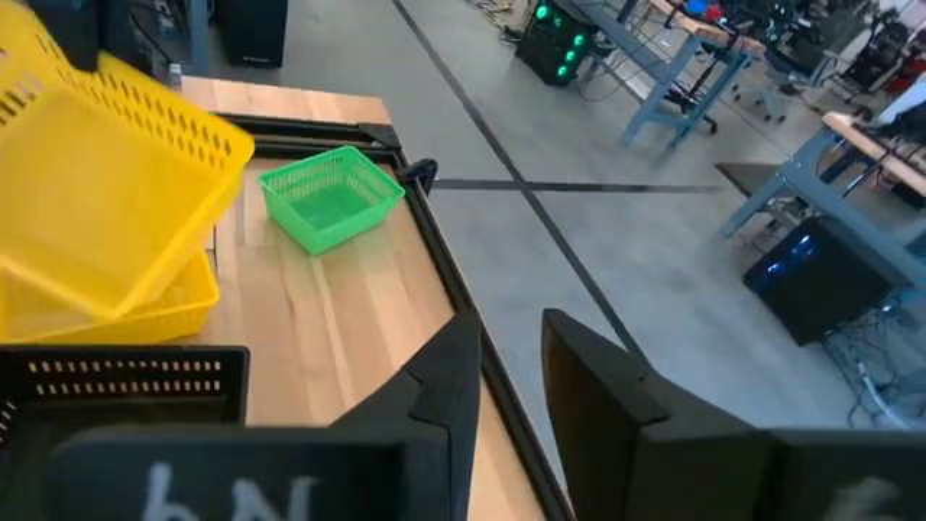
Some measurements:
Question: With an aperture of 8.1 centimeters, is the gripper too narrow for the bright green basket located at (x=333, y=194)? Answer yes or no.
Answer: yes

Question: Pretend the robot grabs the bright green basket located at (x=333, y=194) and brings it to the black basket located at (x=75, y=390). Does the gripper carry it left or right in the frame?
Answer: left

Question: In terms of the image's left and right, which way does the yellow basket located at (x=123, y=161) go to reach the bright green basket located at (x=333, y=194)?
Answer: right

